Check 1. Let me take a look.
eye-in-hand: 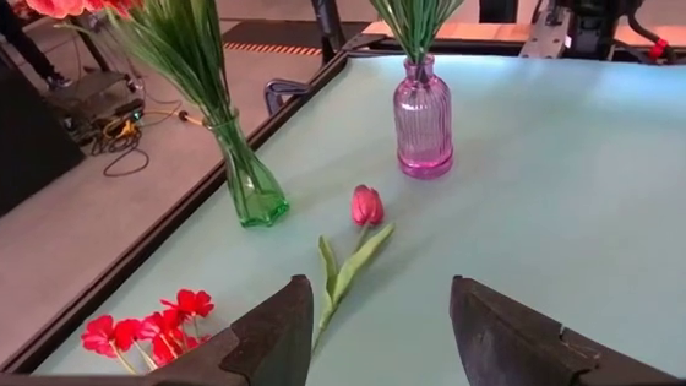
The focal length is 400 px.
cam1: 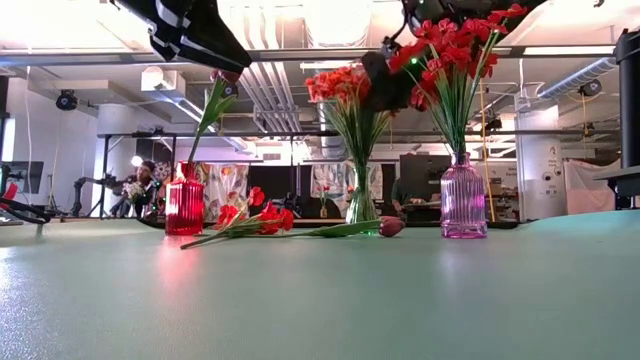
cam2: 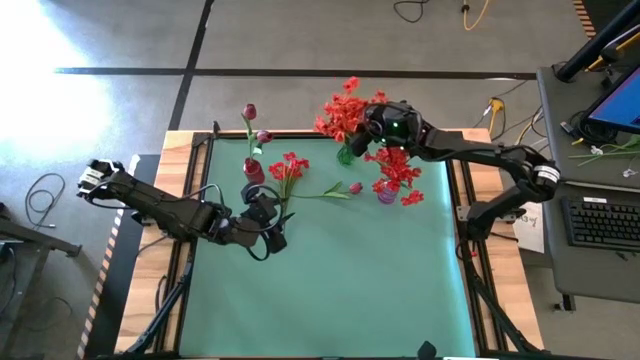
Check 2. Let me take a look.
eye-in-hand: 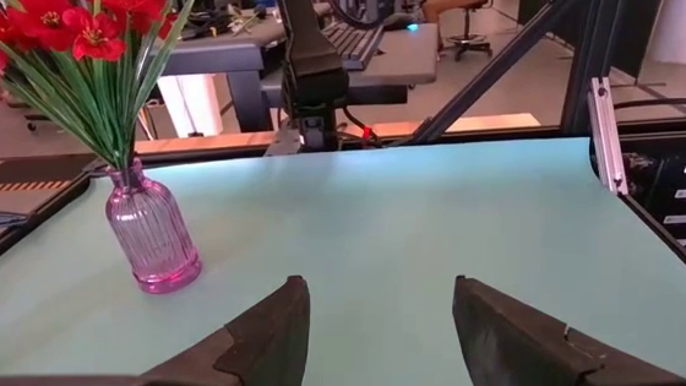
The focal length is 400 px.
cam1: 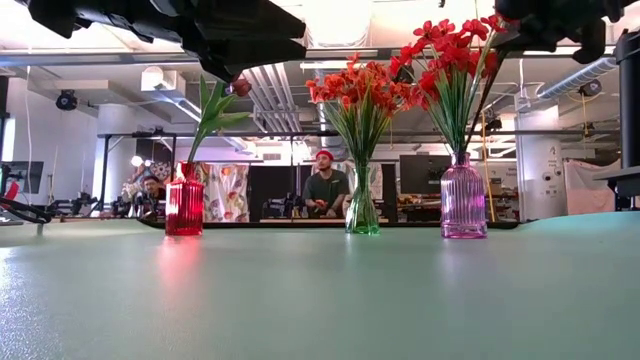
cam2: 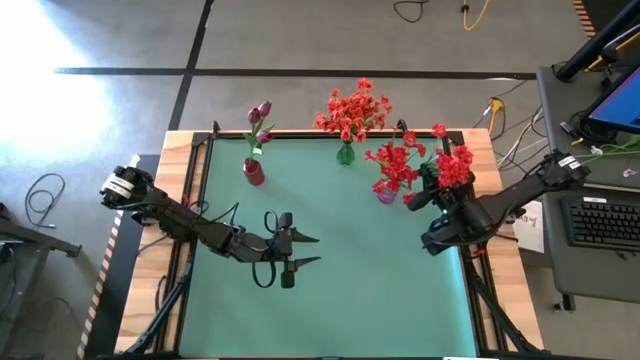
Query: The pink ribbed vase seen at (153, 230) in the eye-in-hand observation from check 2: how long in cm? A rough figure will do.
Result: Around 11 centimetres.
